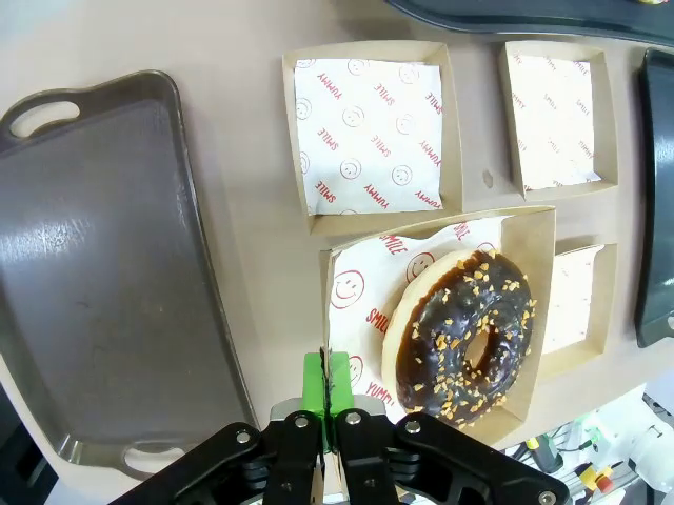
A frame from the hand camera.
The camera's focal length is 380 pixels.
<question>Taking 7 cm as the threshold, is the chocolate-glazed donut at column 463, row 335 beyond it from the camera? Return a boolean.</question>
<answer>True</answer>
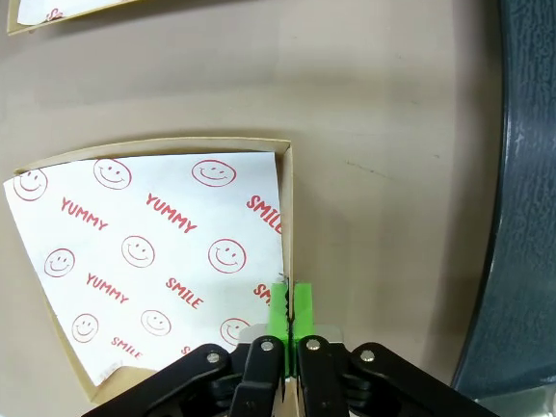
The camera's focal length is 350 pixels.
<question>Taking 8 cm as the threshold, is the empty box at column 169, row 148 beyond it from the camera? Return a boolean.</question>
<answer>True</answer>
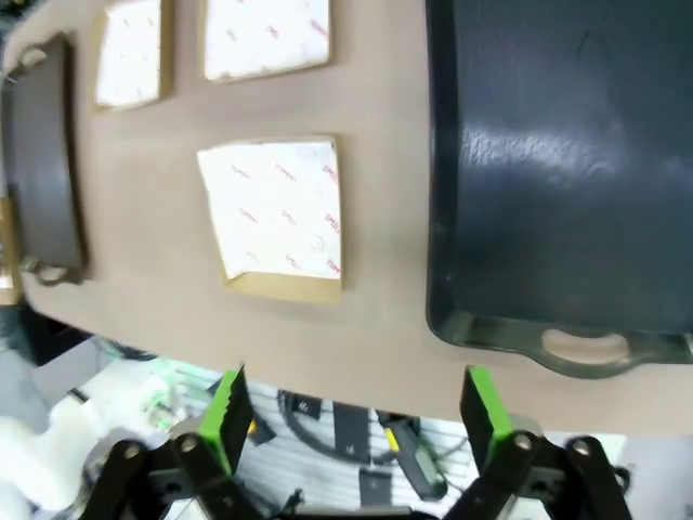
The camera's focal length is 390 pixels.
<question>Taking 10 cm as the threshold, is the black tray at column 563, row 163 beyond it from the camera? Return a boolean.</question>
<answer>True</answer>
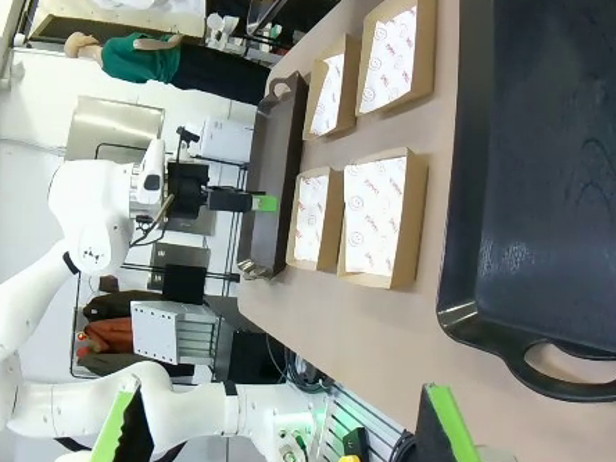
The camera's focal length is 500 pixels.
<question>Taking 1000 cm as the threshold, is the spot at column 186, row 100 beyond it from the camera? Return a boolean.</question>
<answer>False</answer>
